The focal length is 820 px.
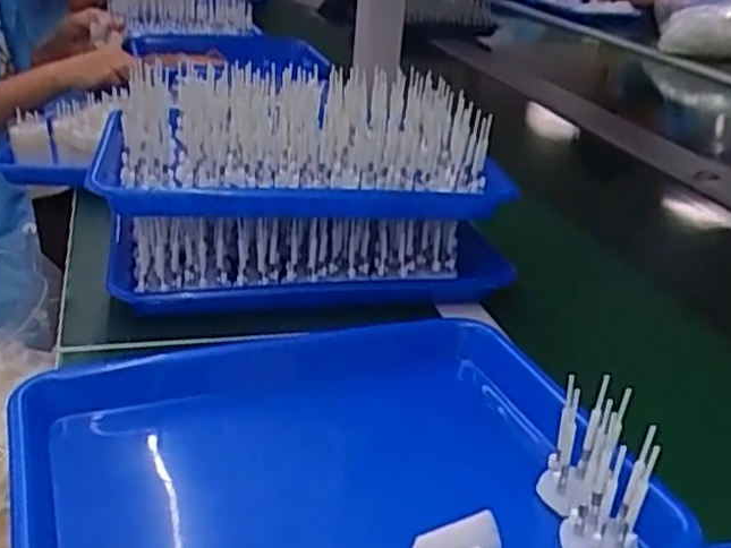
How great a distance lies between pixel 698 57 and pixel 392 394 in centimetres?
158.4

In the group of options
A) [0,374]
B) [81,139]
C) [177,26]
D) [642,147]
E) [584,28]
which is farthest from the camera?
[584,28]

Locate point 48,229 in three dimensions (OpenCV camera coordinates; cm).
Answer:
(-49.3, -7.0, 124.9)

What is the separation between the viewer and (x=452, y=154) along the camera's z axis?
0.709 meters

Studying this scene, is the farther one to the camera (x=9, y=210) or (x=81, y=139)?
(x=9, y=210)

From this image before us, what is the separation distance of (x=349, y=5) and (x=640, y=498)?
1633mm

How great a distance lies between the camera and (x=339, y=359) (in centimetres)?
63.6

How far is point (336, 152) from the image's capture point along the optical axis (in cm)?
68.1

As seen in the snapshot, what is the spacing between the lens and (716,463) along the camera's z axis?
0.945 meters

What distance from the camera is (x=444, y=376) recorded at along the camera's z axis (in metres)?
0.615

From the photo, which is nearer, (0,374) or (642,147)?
(0,374)

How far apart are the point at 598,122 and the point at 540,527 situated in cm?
102.9

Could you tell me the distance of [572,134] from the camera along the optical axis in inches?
56.10

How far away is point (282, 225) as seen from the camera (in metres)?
0.669

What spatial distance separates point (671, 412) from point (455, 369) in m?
0.403

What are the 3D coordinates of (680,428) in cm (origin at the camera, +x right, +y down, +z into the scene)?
(35.0, 17.2, 92.5)

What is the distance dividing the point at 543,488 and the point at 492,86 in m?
1.110

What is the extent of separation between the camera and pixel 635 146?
4.089 feet

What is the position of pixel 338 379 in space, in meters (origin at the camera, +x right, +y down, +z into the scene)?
(-0.022, 0.084, 0.647)

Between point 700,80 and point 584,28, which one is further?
point 584,28

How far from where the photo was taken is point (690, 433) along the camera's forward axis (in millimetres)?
929

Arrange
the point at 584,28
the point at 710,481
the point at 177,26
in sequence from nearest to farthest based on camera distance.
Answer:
the point at 710,481 → the point at 177,26 → the point at 584,28
